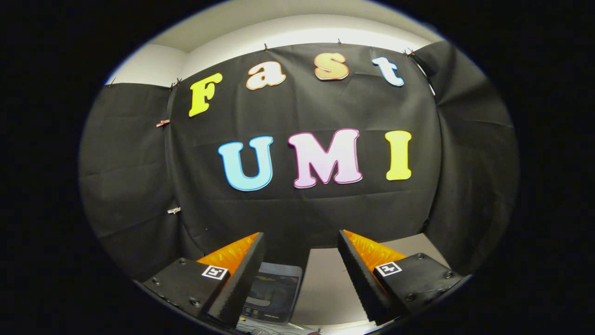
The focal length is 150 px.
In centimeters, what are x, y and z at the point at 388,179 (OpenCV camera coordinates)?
(49.1, 7.1, 72.3)

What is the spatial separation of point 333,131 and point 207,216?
3.300 ft

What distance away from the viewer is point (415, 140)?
2.258 ft

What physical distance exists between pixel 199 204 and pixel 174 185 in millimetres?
266

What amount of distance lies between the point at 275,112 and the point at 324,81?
362mm

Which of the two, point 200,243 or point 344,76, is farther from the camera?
point 200,243

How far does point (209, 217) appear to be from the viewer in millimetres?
868

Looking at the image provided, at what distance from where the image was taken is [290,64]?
760mm

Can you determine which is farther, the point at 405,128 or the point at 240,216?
the point at 240,216

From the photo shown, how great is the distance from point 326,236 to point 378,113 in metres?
0.862

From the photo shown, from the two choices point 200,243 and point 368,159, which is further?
point 200,243

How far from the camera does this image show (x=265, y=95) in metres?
0.785

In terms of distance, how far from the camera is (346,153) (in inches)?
29.52

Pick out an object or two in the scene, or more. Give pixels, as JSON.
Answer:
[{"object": "small washer", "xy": [272, 291]}, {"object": "pale table", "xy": [326, 289]}]

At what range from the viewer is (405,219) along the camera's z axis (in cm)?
71.0

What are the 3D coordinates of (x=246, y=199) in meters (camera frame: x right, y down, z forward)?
(-0.296, 0.211, 0.831)

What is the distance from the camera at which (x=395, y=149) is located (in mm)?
709

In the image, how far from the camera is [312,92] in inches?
29.80
